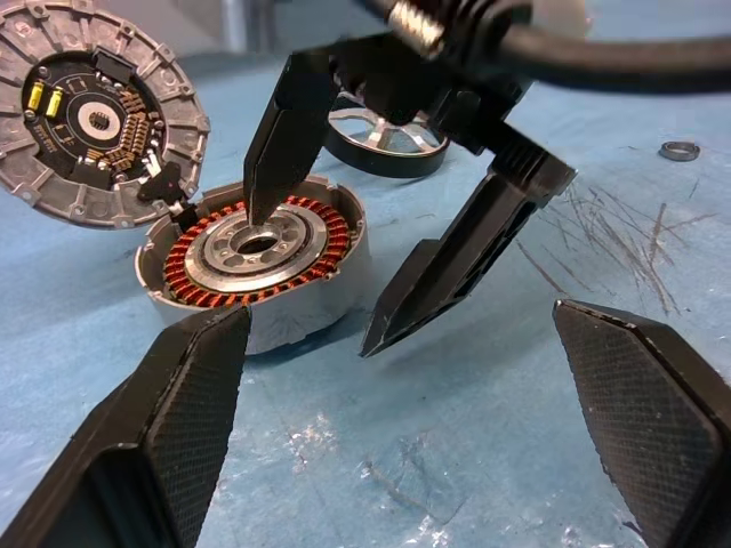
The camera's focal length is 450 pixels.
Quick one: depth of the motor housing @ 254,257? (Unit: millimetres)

182 millimetres

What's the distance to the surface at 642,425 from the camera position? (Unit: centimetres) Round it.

7 centimetres

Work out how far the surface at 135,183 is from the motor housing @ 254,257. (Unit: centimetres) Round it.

7 centimetres

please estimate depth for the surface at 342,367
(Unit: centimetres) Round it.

17 centimetres

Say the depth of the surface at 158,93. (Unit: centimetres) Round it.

20 centimetres

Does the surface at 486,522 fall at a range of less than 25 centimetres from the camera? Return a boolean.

true

